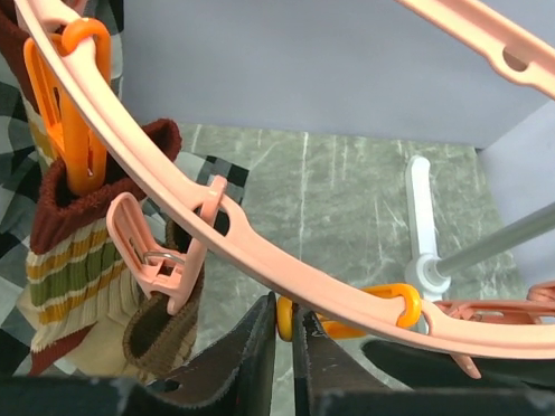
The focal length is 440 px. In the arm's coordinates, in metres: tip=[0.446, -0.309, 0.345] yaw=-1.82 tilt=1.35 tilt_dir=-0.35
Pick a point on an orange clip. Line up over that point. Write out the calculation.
Orange clip: pixel (282, 313)
Going straight down, the gripper lands at: (284, 307)
Gap right in the image ≈ -0.004 m
Gap up in the image ≈ -0.005 m
Image right, in the arm's axes = (cos(yaw), sin(yaw)) = (cos(-1.82), sin(-1.82)) = (-0.247, -0.969)
Image up, in the arm's axes = (-sin(yaw), cos(yaw)) = (0.969, -0.247)
Move = gap right × image right + gap up × image up = -0.004 × (-0.247, -0.969) + (-0.005) × (0.969, -0.247) = (-0.004, 0.005) m
Goal = tip + move = (0.446, -0.309) + (-0.004, 0.005) = (0.442, -0.304) m
Length of the move = √((-0.004)² + 0.005²) = 0.006 m
Lined up to begin with (within 0.02 m)? 0.006 < 0.02, so yes
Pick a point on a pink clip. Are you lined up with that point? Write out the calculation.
Pink clip: pixel (162, 270)
Going straight down, the gripper lands at: (284, 307)
Gap right in the image ≈ -0.041 m
Gap up in the image ≈ 0.008 m
Image right, in the arm's axes = (cos(yaw), sin(yaw)) = (cos(-1.82), sin(-1.82)) = (-0.247, -0.969)
Image up, in the arm's axes = (-sin(yaw), cos(yaw)) = (0.969, -0.247)
Move = gap right × image right + gap up × image up = -0.041 × (-0.247, -0.969) + 0.008 × (0.969, -0.247) = (0.018, 0.038) m
Goal = tip + move = (0.446, -0.309) + (0.018, 0.038) = (0.464, -0.271) m
Length of the move = √(0.018² + 0.038²) = 0.042 m
Lined up (within 0.02 m)? 0.042 ≥ 0.02, so no
